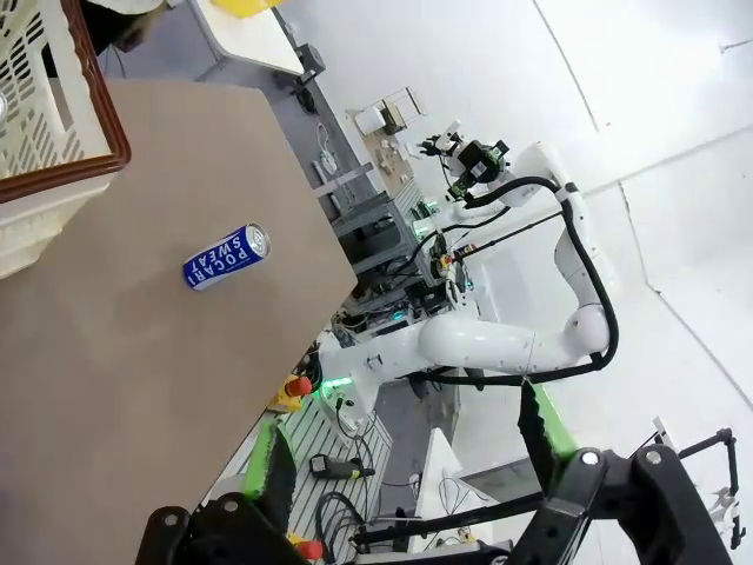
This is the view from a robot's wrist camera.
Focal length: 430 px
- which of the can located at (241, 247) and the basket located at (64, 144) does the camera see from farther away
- the can
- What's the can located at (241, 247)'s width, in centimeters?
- 4.8 cm
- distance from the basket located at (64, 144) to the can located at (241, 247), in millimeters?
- 282 mm
